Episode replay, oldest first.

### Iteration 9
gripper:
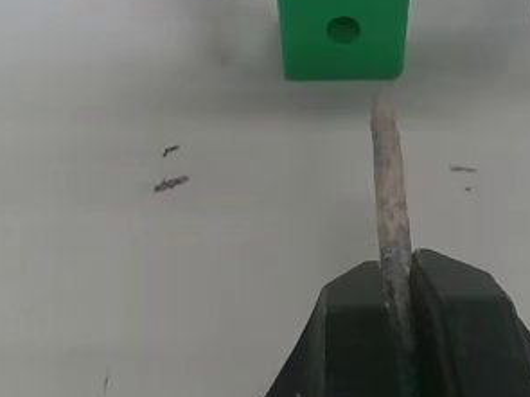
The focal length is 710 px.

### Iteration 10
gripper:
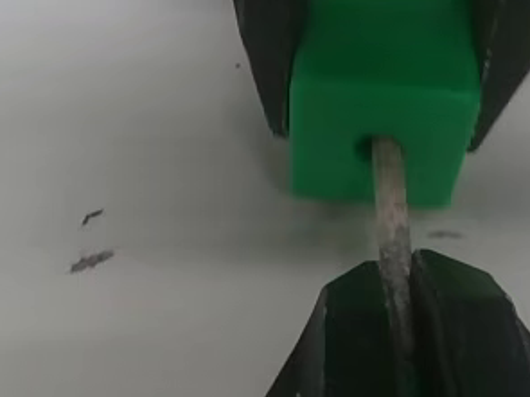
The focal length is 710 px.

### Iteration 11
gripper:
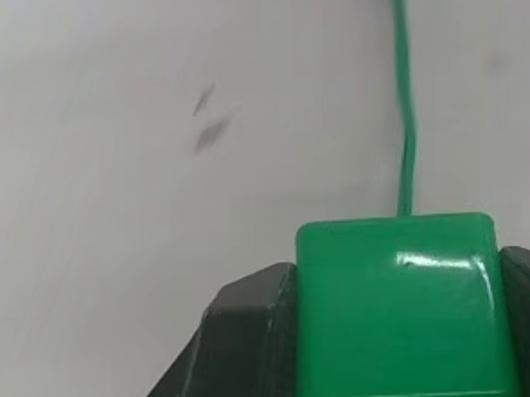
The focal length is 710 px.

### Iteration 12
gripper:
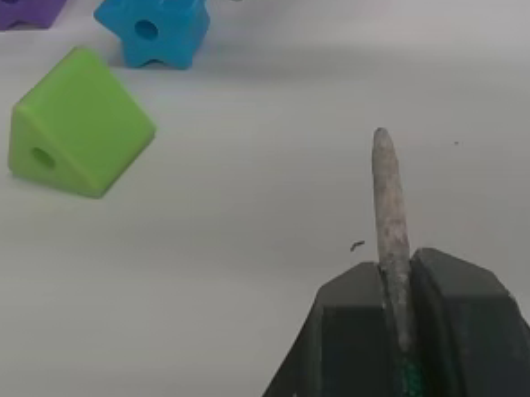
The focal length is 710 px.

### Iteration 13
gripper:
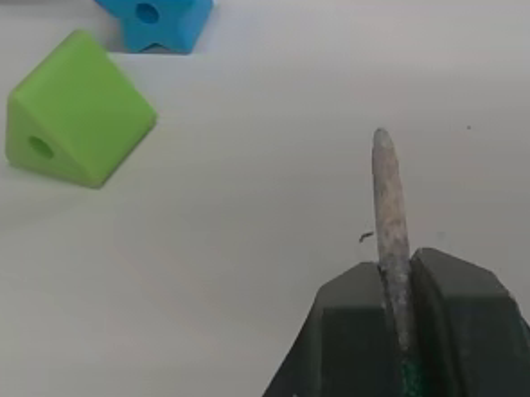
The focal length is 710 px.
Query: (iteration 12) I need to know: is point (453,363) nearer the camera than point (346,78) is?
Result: yes
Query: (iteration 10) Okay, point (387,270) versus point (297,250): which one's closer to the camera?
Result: point (387,270)
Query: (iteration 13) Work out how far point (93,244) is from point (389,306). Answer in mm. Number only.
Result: 115
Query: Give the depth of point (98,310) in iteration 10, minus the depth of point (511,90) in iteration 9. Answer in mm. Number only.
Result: -42
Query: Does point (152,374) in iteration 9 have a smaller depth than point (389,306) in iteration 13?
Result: no
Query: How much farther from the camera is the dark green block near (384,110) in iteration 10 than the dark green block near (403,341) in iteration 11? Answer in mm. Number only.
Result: 20
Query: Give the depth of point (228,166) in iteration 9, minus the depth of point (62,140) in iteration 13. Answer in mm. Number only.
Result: -31
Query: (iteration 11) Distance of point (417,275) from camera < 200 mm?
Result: yes
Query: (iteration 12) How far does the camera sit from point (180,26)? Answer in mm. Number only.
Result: 228
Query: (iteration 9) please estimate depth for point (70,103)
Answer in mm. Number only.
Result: 173
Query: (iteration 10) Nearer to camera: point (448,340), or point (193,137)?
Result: point (448,340)
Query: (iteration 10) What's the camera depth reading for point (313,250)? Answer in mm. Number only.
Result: 122
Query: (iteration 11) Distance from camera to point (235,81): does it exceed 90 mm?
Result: yes
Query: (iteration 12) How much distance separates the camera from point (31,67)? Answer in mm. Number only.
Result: 255
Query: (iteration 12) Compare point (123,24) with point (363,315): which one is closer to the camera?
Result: point (363,315)
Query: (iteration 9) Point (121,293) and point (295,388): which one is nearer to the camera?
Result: point (295,388)
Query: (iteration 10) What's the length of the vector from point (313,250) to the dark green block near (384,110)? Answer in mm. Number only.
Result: 29
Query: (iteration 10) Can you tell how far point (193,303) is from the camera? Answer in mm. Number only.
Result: 119
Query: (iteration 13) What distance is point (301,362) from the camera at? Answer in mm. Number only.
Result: 73
